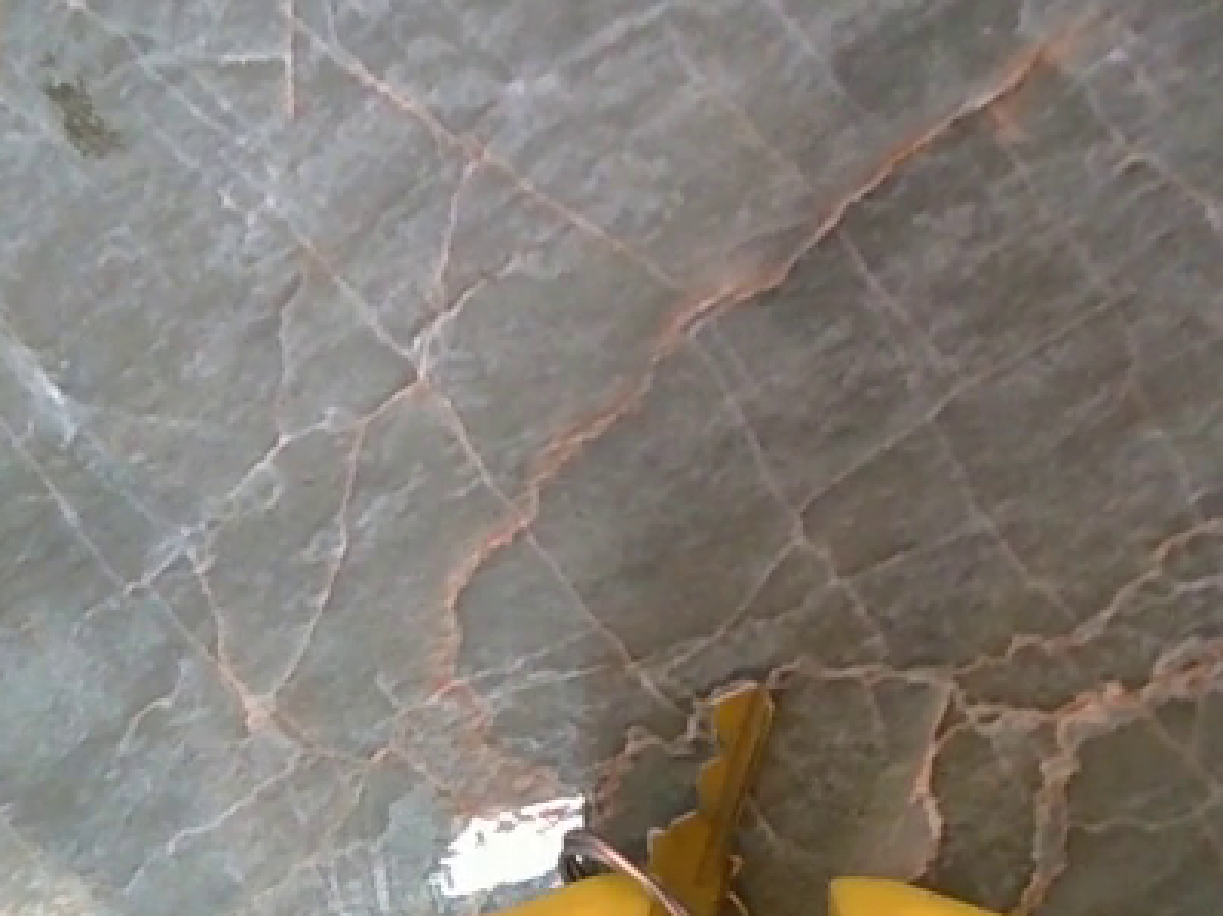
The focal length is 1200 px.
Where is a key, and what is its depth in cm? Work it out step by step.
Position in the image: (694, 859)
Opposite edges: (683, 903), (733, 685)
Size in pixels = √((733 - 683)² + (903 - 685)²) = 224 px
Real size ≈ 1.8 cm
Distance from the camera = focal length · real size / size in pixels = 1200 · 1.8 / 224 = 9.6 cm
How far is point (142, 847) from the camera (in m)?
0.107
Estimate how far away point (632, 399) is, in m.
0.084
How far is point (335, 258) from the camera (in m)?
0.086
